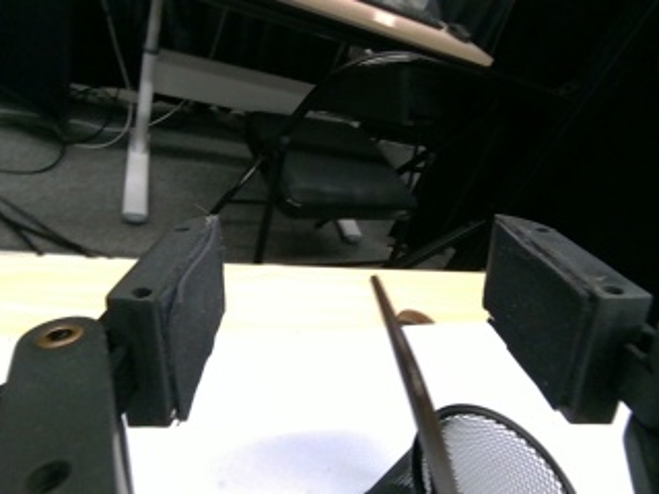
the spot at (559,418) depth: 39.7 cm
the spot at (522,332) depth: 9.4 cm
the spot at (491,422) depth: 23.7 cm
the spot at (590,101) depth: 116.0 cm
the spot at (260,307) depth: 39.5 cm
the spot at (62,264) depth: 35.7 cm
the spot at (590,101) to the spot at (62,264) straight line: 126.3 cm
